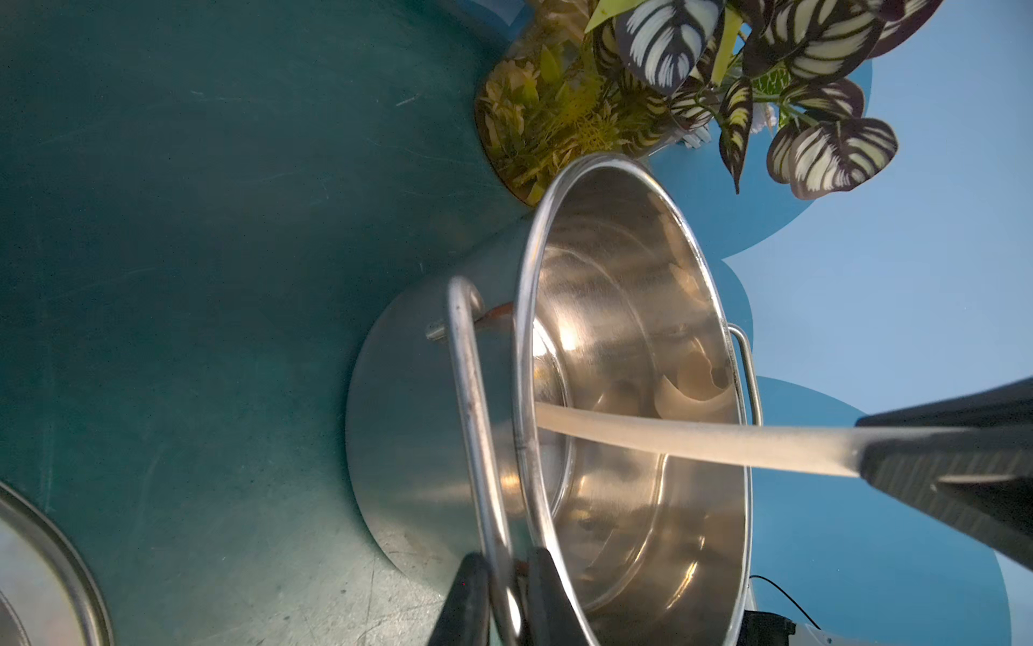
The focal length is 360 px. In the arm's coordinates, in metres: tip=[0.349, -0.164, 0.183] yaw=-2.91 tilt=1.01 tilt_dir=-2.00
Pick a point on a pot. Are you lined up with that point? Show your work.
Pot: pixel (586, 301)
Where the gripper would land if it went straight down: (507, 542)
Offset right in the image ≈ 0.174 m
Offset up in the image ≈ 0.132 m
Image right, in the arm's axes = (cos(yaw), sin(yaw)) = (cos(-2.91), sin(-2.91)) = (-0.973, -0.230)
Image up, in the arm's axes = (-sin(yaw), cos(yaw)) = (0.230, -0.973)
Move = offset right × image right + offset up × image up = 0.174 × (-0.973, -0.230) + 0.132 × (0.230, -0.973) = (-0.139, -0.168) m
Goal = tip + move = (0.349, -0.164) + (-0.139, -0.168) = (0.210, -0.332) m
Length of the move = √((-0.139)² + (-0.168)²) = 0.218 m
Lined up (within 0.02 m)? 0.218 ≥ 0.02, so no
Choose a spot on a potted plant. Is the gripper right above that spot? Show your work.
Potted plant: pixel (615, 77)
Where the gripper would land if it went straight down: (507, 542)
Offset right in the image ≈ 0.145 m
Offset up in the image ≈ 0.286 m
Image right, in the arm's axes = (cos(yaw), sin(yaw)) = (cos(-2.91), sin(-2.91)) = (-0.973, -0.230)
Image up, in the arm's axes = (-sin(yaw), cos(yaw)) = (0.230, -0.973)
Move = offset right × image right + offset up × image up = 0.145 × (-0.973, -0.230) + 0.286 × (0.230, -0.973) = (-0.075, -0.312) m
Goal = tip + move = (0.349, -0.164) + (-0.075, -0.312) = (0.274, -0.476) m
Length of the move = √((-0.075)² + (-0.312)²) = 0.321 m
Lined up (within 0.02 m)? 0.321 ≥ 0.02, so no
